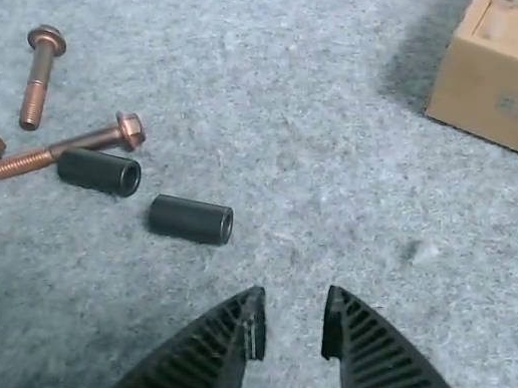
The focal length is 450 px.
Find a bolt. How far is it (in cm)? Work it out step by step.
Pixel: (126, 134)
Endpoints: (2, 158), (143, 127)
Size in the image = √((143 − 2)² + (158 − 127)²) = 144 px
Real size ≈ 7.0 cm
Distance = focal length × real size ÷ size in the image = 450 × 7.0 ÷ 144 = 21.9 cm
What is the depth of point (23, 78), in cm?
26.7
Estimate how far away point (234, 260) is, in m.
0.20
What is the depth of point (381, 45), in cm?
29.8
